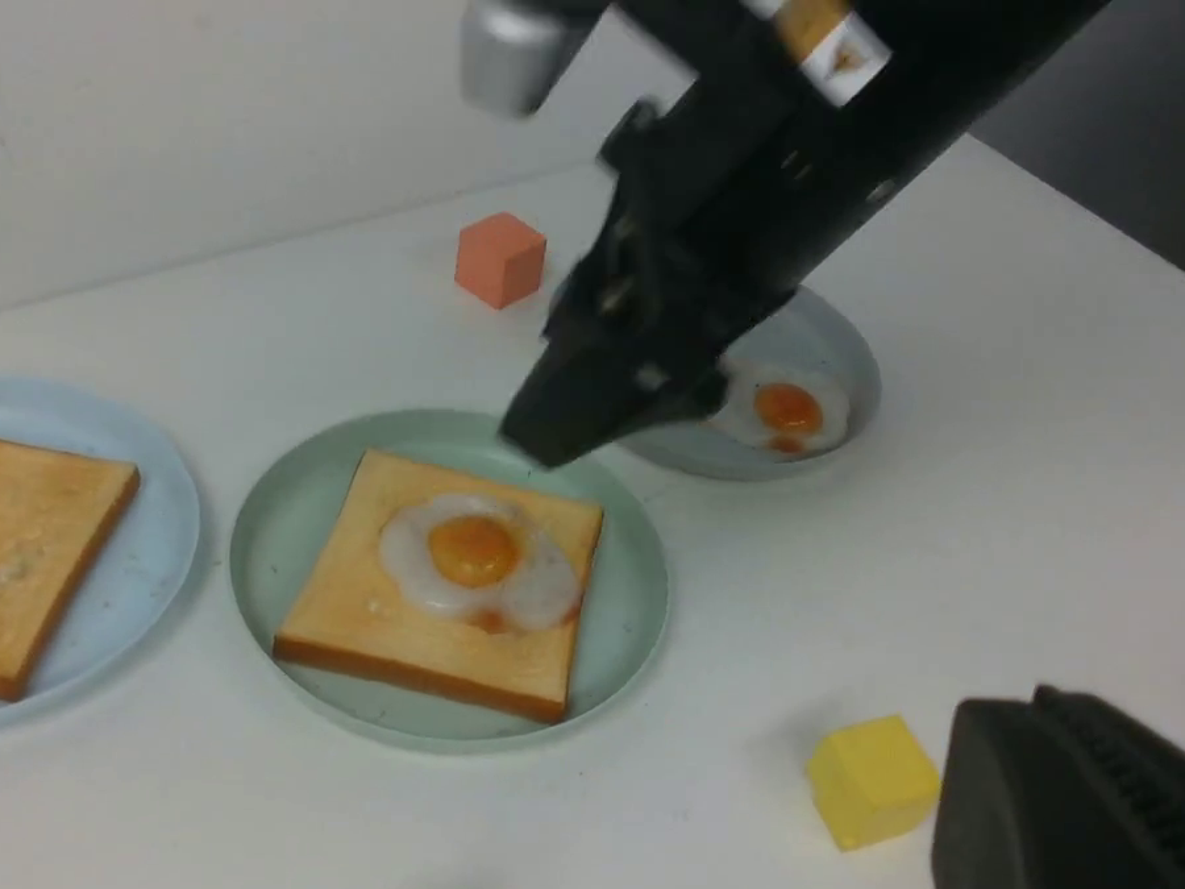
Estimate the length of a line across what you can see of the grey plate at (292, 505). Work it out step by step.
True size ≈ 18.5 cm
Edge pixels: (246, 499), (642, 668)
Apparent size = √((642 - 246)² + (668 - 499)²) = 431 px
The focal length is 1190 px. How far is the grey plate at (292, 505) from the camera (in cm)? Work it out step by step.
Distance = focal length · true size / apparent size = 1190 · 18.5 / 431 = 51.1 cm
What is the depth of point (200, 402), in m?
0.574
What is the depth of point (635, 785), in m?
0.465
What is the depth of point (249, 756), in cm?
44.5
